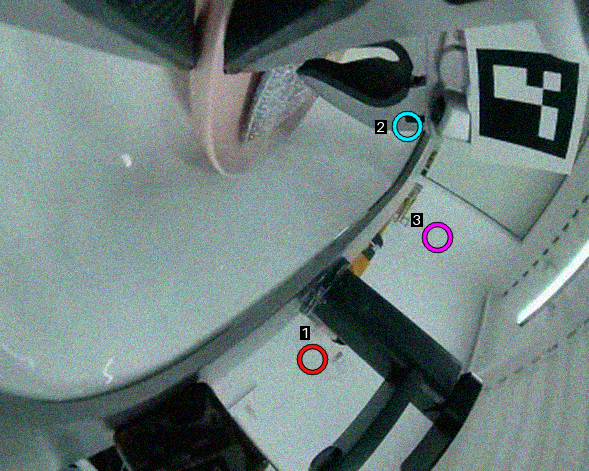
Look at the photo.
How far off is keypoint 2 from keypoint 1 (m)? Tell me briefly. 2.96 metres
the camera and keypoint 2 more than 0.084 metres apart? Yes.
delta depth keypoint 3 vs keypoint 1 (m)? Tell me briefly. Roughly 1.66 metres.
